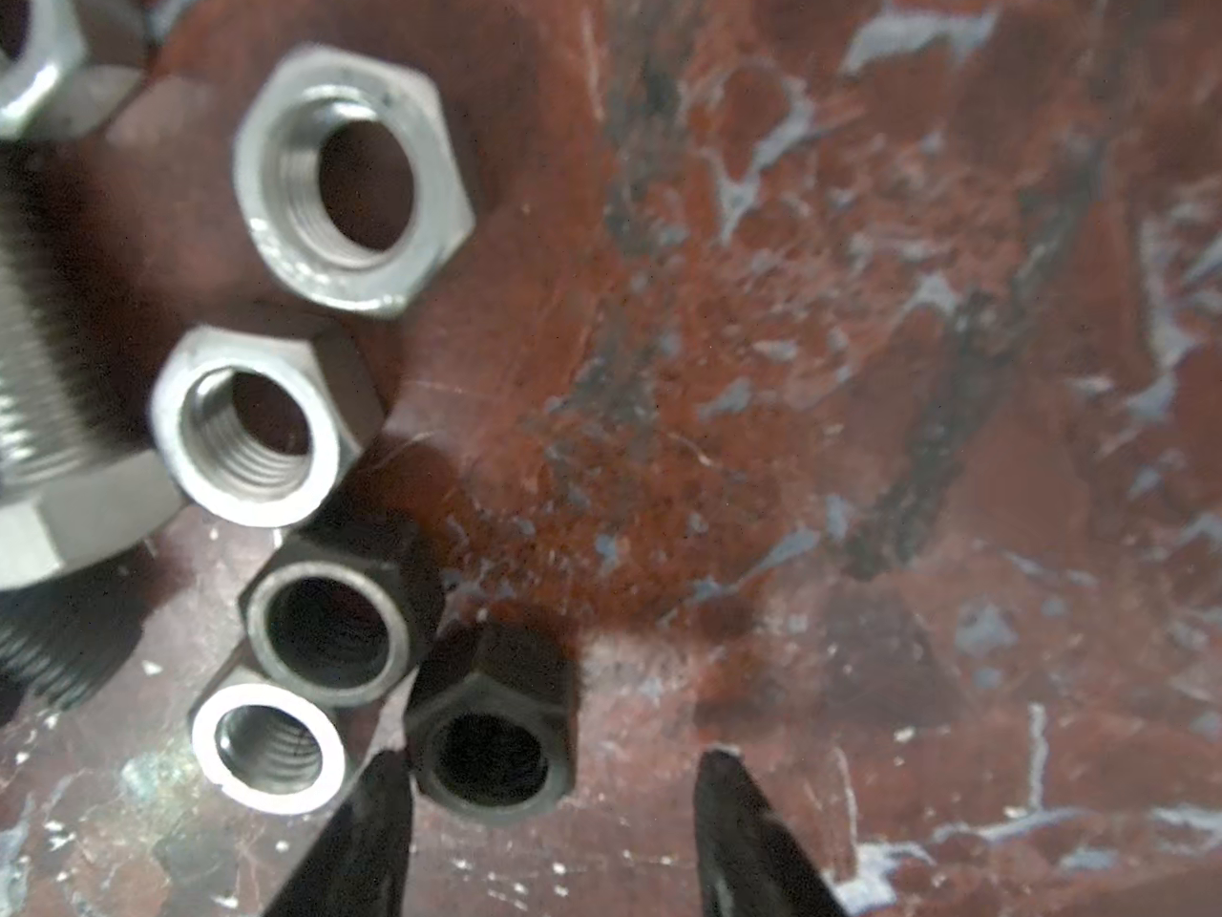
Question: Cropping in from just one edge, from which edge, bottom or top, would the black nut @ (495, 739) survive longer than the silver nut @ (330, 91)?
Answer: top

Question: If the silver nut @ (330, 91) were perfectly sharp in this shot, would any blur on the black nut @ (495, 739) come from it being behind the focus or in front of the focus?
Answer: behind the focus

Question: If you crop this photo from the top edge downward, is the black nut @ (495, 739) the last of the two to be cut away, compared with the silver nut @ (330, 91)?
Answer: yes

